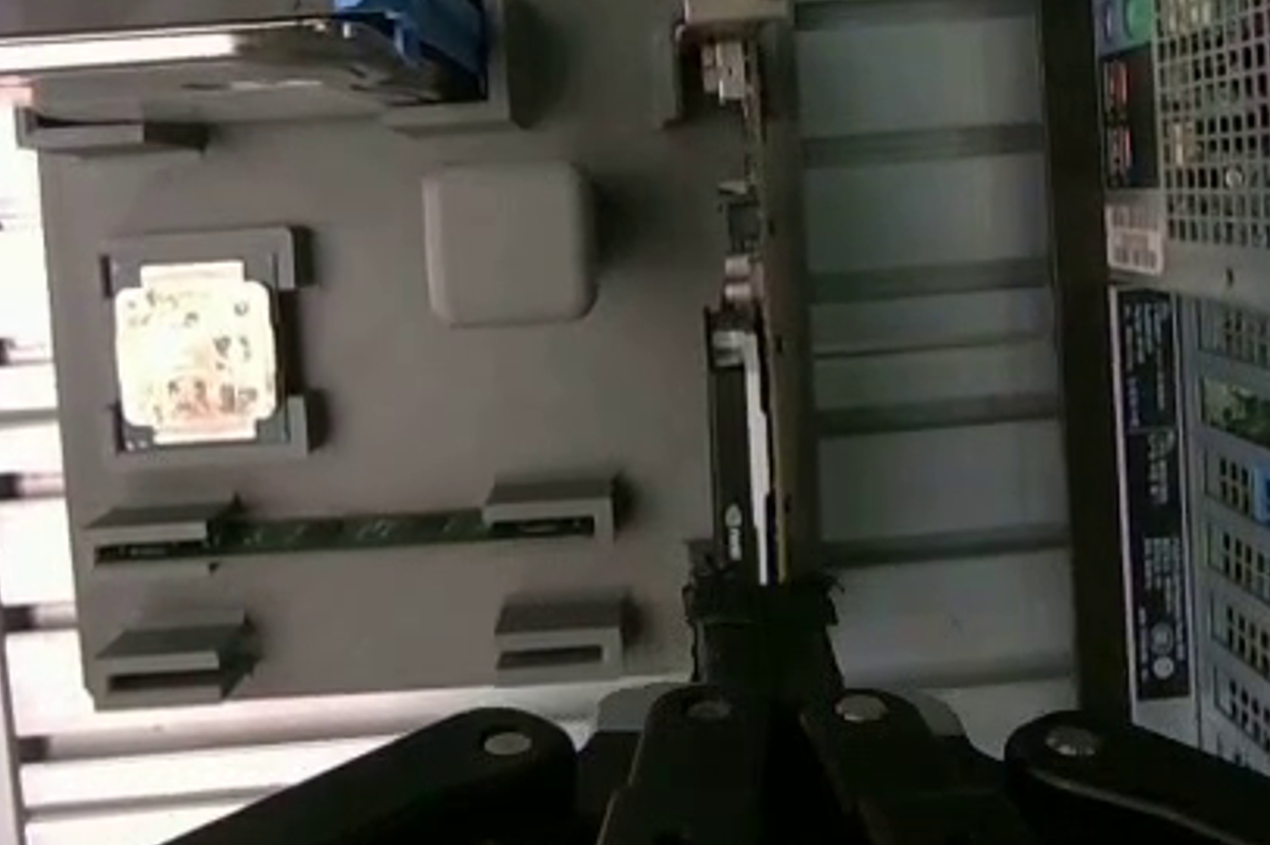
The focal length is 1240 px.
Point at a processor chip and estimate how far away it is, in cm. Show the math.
Location: (198, 333)
Edges: (191, 264), (202, 442)
Apparent size = sqrt((202 - 191)^2 + (442 - 264)^2) = 178 px
True size ≈ 5.0 cm
Depth = focal length * true size / apparent size = 1240 * 5.0 / 178 = 34.8 cm
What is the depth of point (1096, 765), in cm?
10.0
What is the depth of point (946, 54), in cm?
35.8
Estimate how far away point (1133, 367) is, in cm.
34.8
